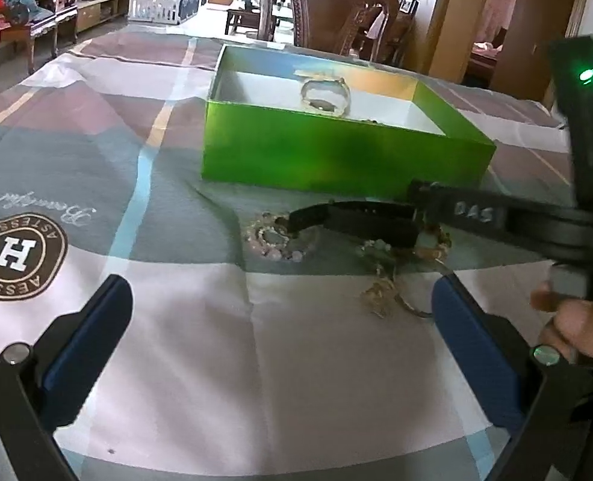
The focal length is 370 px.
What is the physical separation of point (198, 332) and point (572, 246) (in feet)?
0.616

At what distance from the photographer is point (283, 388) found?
0.185m

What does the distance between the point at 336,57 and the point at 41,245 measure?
757 mm

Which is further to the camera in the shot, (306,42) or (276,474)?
(306,42)

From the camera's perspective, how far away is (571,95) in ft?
0.395

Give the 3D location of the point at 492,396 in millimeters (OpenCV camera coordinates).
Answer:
(46, 39, 74)

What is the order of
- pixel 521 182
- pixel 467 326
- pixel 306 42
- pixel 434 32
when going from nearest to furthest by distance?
pixel 467 326 → pixel 521 182 → pixel 306 42 → pixel 434 32

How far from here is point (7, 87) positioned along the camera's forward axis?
6.258 ft

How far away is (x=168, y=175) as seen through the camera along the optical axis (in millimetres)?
290

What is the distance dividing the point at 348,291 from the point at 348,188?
115 mm

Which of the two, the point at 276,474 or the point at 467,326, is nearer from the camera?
the point at 467,326

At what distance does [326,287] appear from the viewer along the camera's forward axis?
24.6cm

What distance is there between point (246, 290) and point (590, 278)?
18.7 centimetres

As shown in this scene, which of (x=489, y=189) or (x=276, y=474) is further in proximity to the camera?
(x=489, y=189)

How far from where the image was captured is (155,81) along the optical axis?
455 mm

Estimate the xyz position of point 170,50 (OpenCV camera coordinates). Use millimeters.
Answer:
(-230, -339, 580)

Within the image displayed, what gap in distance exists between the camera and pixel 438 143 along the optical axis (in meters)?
0.304

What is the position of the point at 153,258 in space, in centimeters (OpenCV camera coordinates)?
(-9.2, 1.4, 23.0)

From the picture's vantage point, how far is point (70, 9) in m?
2.523

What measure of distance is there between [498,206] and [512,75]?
3.548 metres

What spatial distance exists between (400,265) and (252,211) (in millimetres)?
122

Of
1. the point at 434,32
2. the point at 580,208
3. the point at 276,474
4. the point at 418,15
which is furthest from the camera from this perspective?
the point at 418,15

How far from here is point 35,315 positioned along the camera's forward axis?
6.73 inches
